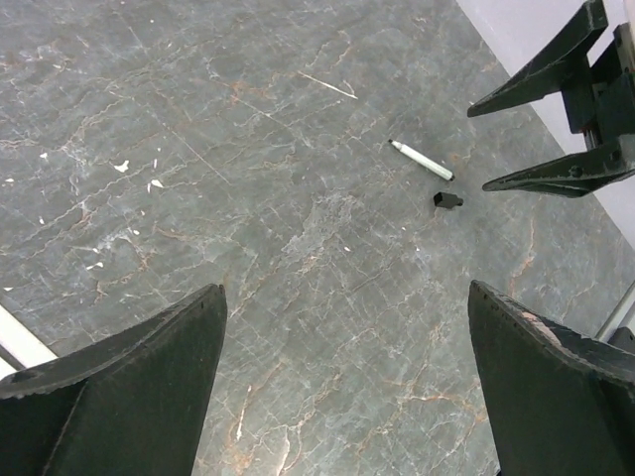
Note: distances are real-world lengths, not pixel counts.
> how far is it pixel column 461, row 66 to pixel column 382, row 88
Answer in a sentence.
Pixel column 382, row 88 lies at a distance from pixel column 461, row 66 of about 18.4 cm.
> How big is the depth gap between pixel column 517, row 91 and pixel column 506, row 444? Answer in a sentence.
Relative to pixel column 506, row 444, pixel column 517, row 91 is further back by 21.4 cm.
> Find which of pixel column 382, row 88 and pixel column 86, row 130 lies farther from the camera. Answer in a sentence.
When pixel column 382, row 88 and pixel column 86, row 130 are compared by camera distance, the farther is pixel column 382, row 88.
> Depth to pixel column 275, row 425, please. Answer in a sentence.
Seen from the camera, pixel column 275, row 425 lies at a depth of 28.4 cm.
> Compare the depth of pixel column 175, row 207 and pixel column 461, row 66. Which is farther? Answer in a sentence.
Of pixel column 175, row 207 and pixel column 461, row 66, the more distant from the viewpoint is pixel column 461, row 66.
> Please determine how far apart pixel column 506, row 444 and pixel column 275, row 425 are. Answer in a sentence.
As the crow flies, pixel column 506, row 444 to pixel column 275, row 425 is 20.4 cm.
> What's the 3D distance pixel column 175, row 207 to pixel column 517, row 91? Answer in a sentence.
The distance of pixel column 175, row 207 from pixel column 517, row 91 is about 27.5 cm.
